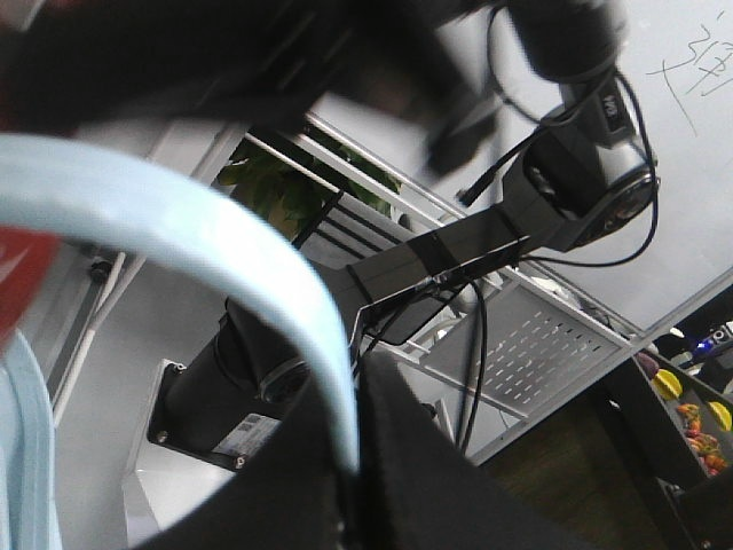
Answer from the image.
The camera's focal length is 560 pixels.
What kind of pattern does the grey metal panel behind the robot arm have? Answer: Rows of small holes
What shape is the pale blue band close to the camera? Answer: A curved arch
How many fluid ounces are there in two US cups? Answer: Two US cups hold 16 US fluid ounces.
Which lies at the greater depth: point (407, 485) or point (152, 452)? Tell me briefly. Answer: I'd go with point (152, 452).
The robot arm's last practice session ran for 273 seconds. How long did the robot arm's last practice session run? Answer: 273 seconds
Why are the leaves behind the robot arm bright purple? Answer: The leaves aren't purple; they are green.
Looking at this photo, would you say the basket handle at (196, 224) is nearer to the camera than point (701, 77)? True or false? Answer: true
